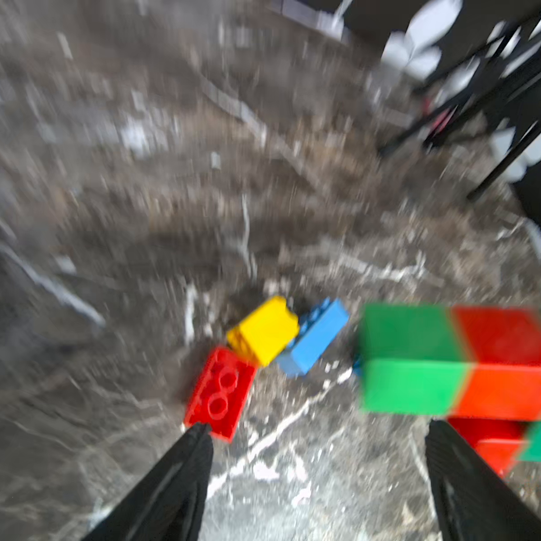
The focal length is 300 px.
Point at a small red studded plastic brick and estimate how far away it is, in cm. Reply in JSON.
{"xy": [221, 391], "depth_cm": 20.5}
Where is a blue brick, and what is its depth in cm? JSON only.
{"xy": [327, 318], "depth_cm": 25.4}
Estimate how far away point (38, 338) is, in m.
0.18
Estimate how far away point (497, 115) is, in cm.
74.5
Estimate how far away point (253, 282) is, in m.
0.26
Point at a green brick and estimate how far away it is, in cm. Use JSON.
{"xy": [417, 367], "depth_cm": 11.4}
